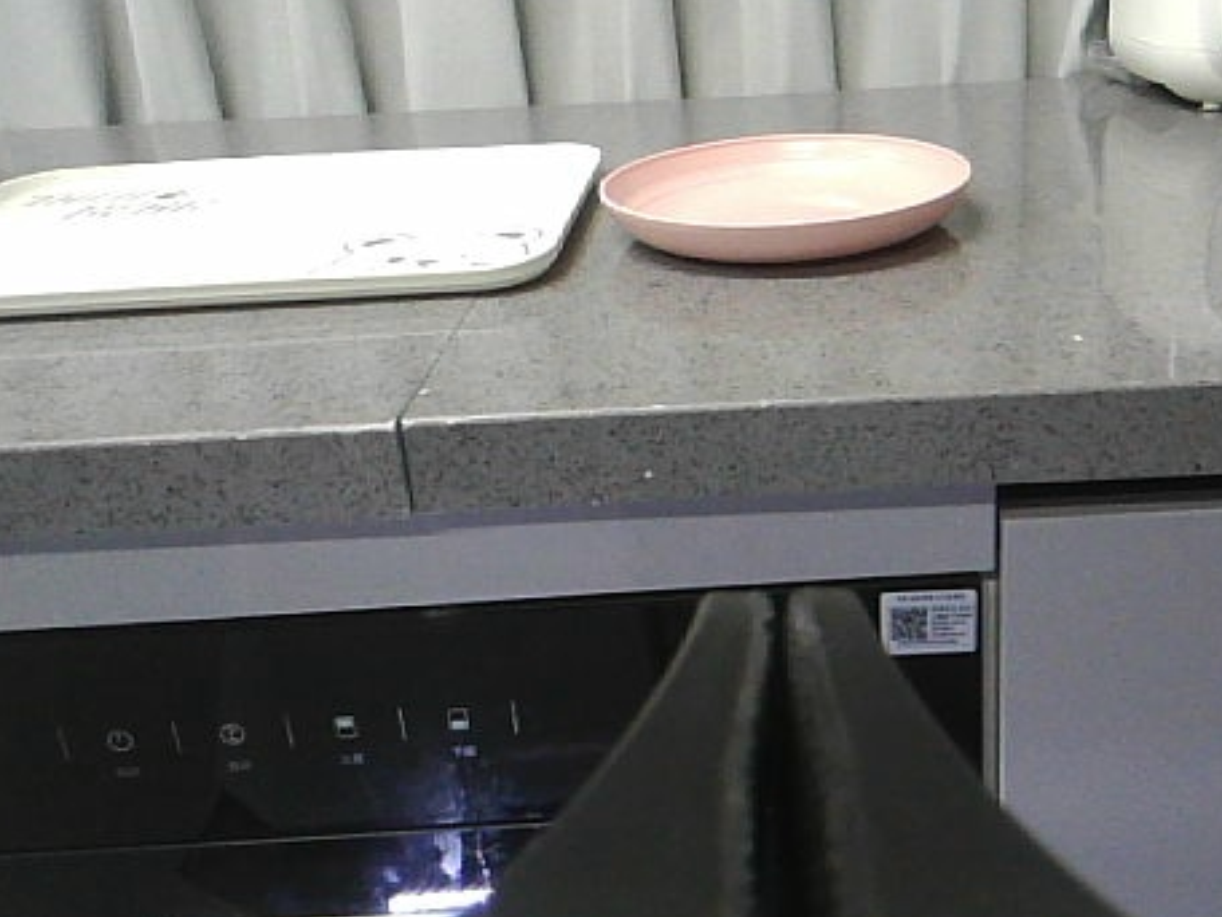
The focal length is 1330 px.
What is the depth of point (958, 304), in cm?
59.5
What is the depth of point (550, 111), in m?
1.081
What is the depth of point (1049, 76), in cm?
110.5
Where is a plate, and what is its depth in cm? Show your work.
Pixel: (826, 197)
Endpoints: (601, 198), (958, 198)
Apparent span = 958 - 601 = 357 px
Physical span ~ 19.0 cm
Distance = focal length * physical span / apparent span = 1330 * 19.0 / 357 = 70.8 cm
